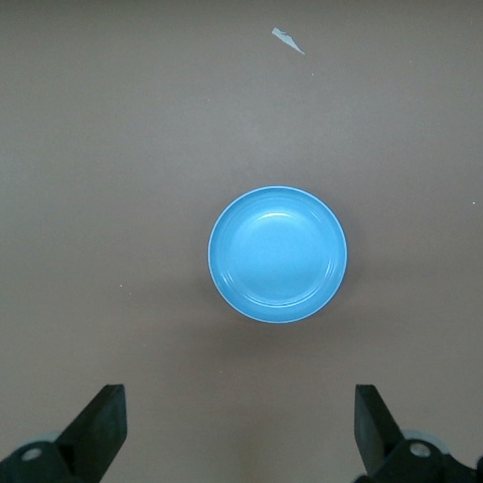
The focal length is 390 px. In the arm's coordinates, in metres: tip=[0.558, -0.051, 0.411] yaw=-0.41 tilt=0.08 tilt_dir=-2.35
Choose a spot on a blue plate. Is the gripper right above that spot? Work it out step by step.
Blue plate: pixel (277, 242)
Spot straight below the gripper: (266, 243)
Gap right in the image ~ 0.015 m
Gap up in the image ~ 0.002 m
Image right, in the arm's axes = (cos(yaw), sin(yaw)) = (cos(-0.41), sin(-0.41)) = (0.917, -0.399)
Image up, in the arm's axes = (-sin(yaw), cos(yaw)) = (0.399, 0.917)
Move = gap right * image right + gap up * image up = 0.015 * (0.917, -0.399) + 0.002 * (0.399, 0.917) = (0.015, -0.004) m
Target = tip + move = (0.558, -0.051) + (0.015, -0.004) = (0.573, -0.055) m
Distance to move = sqrt(0.015**2 + (-0.004)**2) = 0.016 m
Lined up (within 0.02 m)? 0.016 < 0.02, so yes
